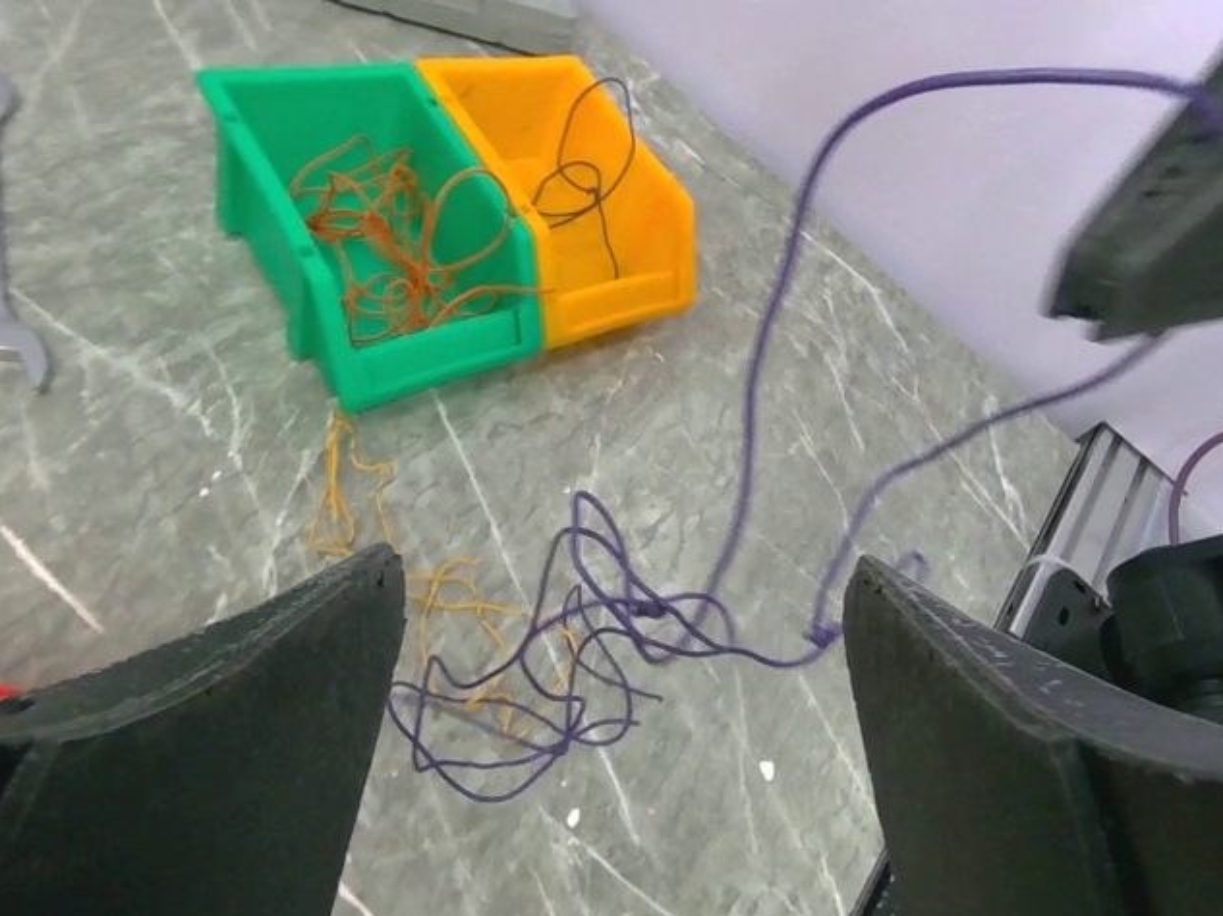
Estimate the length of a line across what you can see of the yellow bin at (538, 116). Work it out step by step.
Physical size ≈ 18.7 cm
Opposite edges: (520, 59), (641, 322)
Apparent size = √((641 − 520)² + (322 − 59)²) = 289 px
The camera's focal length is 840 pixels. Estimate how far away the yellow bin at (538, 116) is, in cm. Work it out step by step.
Depth = focal length × physical size / apparent size = 840 × 18.7 / 289 = 54.4 cm
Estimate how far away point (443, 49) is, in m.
0.627
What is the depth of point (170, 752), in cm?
7.6
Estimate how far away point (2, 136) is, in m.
0.441
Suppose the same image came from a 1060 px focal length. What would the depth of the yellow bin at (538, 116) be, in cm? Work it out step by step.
Depth = focal length × physical size / apparent size = 1060 × 18.7 / 289 = 68.6 cm
